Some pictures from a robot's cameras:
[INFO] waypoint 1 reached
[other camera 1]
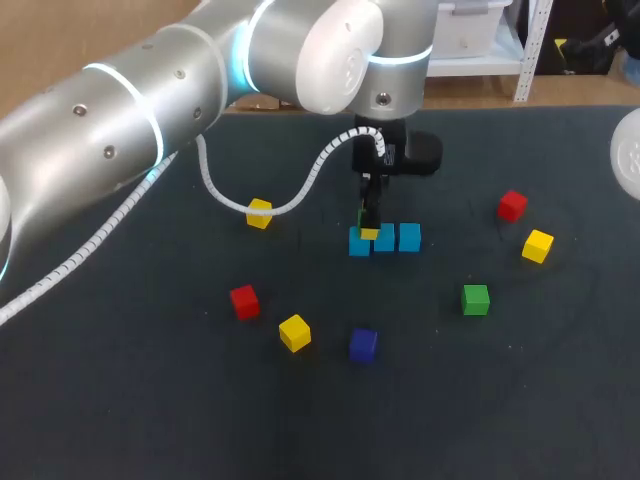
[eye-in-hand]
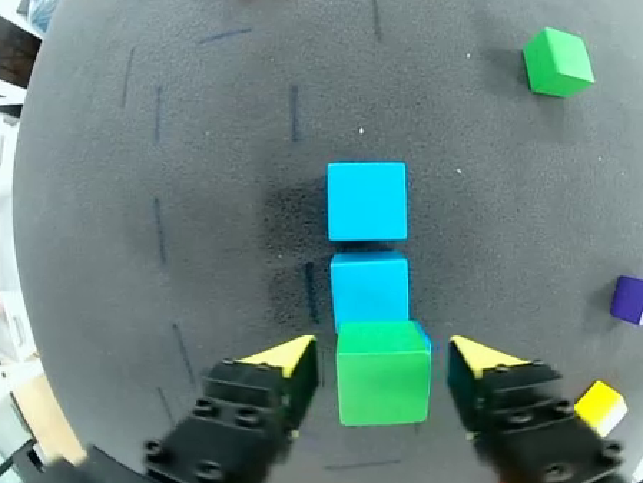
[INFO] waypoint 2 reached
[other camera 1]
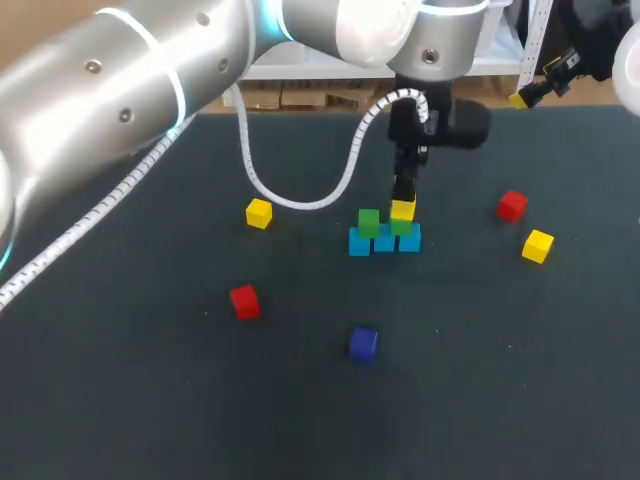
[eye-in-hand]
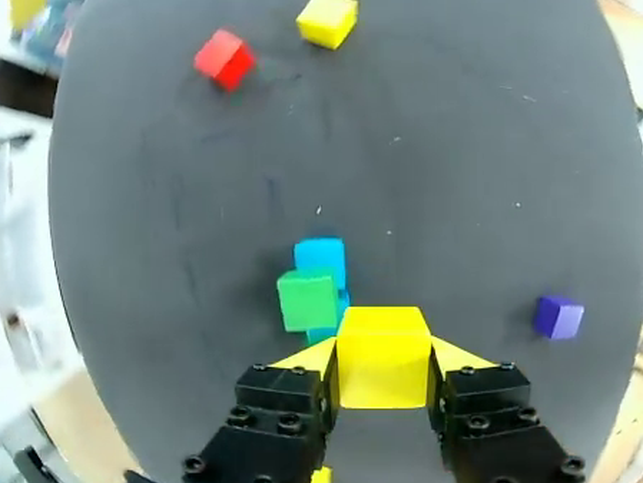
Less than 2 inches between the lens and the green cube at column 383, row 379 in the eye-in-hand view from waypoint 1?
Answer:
nope
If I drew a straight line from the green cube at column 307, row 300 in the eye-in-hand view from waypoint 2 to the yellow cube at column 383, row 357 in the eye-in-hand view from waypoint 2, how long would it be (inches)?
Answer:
Straight line: 2.8 inches.
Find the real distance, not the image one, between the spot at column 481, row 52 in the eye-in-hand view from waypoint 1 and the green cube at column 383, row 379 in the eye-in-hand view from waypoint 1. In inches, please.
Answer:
Approximately 6.7 inches.
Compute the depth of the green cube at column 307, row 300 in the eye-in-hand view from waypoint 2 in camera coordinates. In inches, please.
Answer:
Estimated at 6.4 inches.
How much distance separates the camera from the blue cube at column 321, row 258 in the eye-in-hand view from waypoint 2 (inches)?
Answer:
Its depth is about 7.5 inches.
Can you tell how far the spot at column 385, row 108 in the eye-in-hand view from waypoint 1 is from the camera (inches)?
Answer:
5.4 inches from the camera.
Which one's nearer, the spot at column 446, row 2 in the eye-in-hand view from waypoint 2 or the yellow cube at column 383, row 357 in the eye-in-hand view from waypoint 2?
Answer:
The yellow cube at column 383, row 357 in the eye-in-hand view from waypoint 2 is nearer the lens.
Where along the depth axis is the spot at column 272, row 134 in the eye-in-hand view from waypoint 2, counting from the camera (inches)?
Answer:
About 8.4 inches from the camera.
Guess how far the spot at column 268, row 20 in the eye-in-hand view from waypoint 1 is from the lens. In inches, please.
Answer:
Approximately 5.4 inches.
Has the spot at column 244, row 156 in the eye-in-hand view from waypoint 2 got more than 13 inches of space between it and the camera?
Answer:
nope
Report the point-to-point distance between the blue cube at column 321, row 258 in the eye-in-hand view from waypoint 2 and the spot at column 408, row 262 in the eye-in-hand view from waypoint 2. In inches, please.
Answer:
Somewhere around 2.7 inches.
